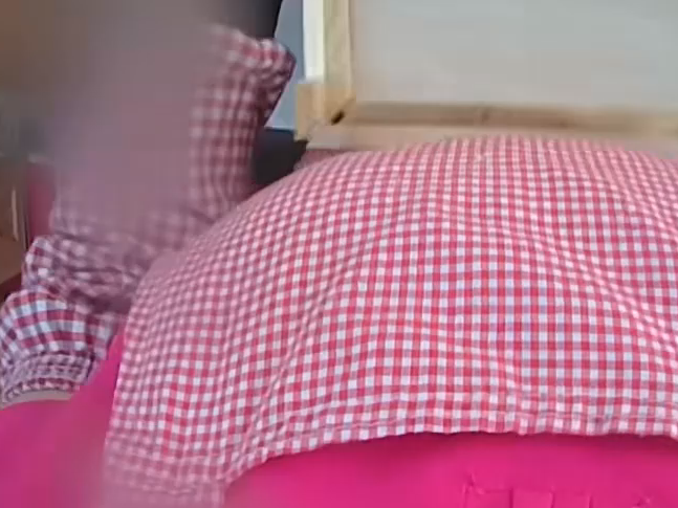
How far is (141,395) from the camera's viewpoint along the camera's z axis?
0.557ft

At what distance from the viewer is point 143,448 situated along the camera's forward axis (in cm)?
15.7

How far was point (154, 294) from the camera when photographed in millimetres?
198

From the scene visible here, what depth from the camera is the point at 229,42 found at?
0.267 m
